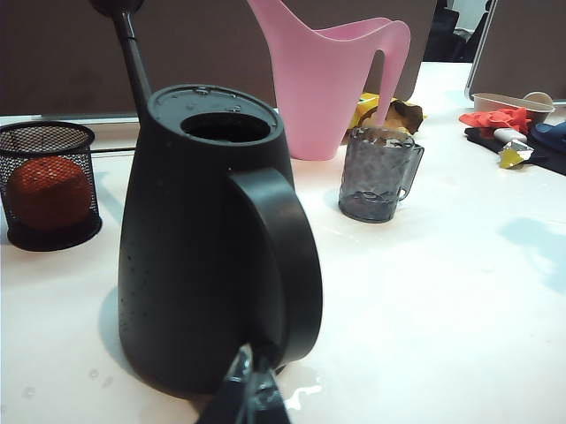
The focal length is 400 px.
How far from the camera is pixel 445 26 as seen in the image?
268.6cm

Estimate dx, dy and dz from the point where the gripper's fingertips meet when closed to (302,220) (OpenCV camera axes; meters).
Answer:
(0.015, -0.034, 0.103)

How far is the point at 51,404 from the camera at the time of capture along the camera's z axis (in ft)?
0.81

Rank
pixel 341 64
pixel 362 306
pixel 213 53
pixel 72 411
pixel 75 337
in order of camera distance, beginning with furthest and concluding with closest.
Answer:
1. pixel 213 53
2. pixel 341 64
3. pixel 362 306
4. pixel 75 337
5. pixel 72 411

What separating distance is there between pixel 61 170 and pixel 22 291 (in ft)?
0.36

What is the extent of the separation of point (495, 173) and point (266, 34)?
0.44 m

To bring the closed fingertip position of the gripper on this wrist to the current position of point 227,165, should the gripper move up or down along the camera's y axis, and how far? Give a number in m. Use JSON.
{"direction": "up", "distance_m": 0.063}

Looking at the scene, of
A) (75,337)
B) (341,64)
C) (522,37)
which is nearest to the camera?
(75,337)

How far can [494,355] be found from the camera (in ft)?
1.05

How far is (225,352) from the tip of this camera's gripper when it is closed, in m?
0.16

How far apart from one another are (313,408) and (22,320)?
0.734 feet

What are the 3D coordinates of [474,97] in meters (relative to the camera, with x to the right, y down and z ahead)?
(0.466, -0.294, 1.024)

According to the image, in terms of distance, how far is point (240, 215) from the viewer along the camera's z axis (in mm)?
214

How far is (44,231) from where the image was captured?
1.227ft

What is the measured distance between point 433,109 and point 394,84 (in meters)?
0.46

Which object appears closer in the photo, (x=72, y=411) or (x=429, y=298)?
(x=72, y=411)

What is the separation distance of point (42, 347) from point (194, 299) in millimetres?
137

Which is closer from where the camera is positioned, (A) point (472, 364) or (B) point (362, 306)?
(A) point (472, 364)

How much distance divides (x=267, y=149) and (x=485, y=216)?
41.5cm

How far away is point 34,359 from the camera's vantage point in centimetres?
27.3

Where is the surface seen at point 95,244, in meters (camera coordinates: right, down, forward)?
(-0.190, 0.030, 0.392)

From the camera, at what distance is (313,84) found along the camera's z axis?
0.57 m

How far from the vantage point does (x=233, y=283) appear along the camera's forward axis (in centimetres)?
22.7

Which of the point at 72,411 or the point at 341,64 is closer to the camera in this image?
the point at 72,411

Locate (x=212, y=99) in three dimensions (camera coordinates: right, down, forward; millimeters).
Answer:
(-50, -73, 259)

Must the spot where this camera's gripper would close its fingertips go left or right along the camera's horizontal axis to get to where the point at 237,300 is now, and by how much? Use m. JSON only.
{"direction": "left", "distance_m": 0.021}

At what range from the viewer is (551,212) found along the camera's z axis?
0.57 metres
